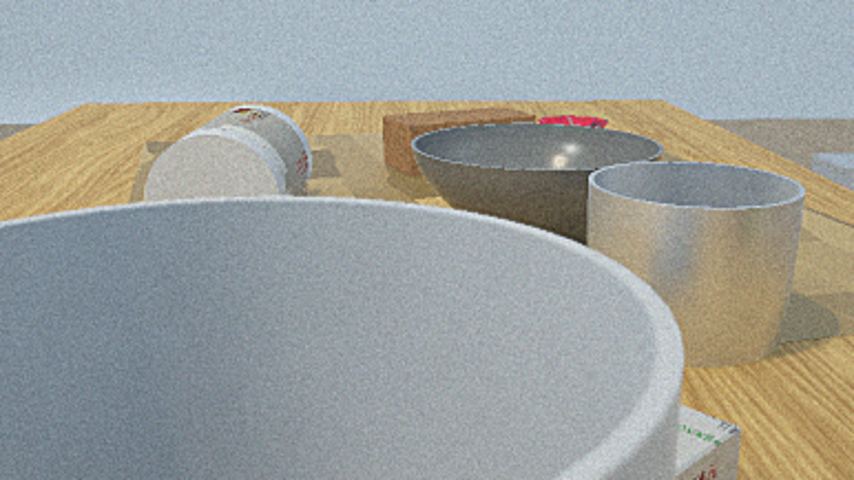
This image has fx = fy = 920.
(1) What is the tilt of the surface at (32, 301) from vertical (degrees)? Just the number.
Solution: 0
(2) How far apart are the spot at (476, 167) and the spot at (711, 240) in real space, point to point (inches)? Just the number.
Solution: 5
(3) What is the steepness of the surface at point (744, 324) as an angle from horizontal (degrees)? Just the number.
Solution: 85
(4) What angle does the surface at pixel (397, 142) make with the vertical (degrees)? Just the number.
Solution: 0
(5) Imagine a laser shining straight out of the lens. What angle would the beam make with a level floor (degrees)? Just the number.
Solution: 17
